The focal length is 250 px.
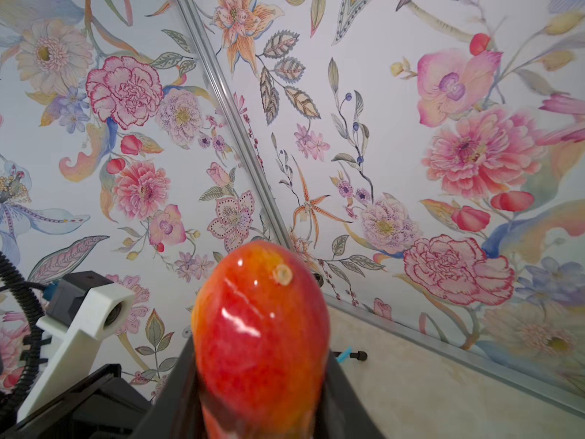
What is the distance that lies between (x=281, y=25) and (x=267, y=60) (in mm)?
73

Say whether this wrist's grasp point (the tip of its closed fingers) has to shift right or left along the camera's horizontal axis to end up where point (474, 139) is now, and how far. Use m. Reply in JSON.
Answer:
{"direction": "right", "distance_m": 0.239}

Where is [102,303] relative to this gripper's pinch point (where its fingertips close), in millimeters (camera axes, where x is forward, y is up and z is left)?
(64, -8, 123)

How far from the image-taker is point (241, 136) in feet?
2.243

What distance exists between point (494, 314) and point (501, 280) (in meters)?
0.065

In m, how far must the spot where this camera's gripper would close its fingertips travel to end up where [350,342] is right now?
0.549

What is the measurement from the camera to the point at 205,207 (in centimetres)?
65.1

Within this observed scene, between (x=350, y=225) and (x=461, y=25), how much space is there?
0.351 m

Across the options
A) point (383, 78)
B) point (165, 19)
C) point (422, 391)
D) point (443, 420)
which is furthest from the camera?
point (165, 19)

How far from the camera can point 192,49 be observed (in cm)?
61.2

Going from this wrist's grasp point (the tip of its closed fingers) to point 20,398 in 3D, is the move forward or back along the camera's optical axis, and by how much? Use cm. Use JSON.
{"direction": "forward", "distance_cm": 6.3}

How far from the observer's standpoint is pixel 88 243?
493 millimetres

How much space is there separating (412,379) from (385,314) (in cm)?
15.7

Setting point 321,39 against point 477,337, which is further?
point 477,337

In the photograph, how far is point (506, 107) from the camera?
30.4 cm

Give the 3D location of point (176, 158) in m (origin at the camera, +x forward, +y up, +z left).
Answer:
(0.600, 0.147, 0.302)

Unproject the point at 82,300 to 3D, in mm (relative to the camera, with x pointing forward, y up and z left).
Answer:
(157, -53, 147)

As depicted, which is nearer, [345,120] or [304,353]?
[304,353]

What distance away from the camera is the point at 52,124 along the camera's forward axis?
44.5 cm

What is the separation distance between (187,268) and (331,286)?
40.9 centimetres

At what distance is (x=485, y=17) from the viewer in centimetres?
27.9

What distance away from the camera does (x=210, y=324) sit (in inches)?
2.60

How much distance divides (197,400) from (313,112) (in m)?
0.496

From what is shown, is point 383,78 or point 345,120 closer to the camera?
point 383,78

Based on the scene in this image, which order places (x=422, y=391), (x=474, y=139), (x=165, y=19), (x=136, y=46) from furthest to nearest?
1. (x=165, y=19)
2. (x=136, y=46)
3. (x=422, y=391)
4. (x=474, y=139)

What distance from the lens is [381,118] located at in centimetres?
40.3

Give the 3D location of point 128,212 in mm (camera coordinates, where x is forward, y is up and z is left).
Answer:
(538, 17, 389)
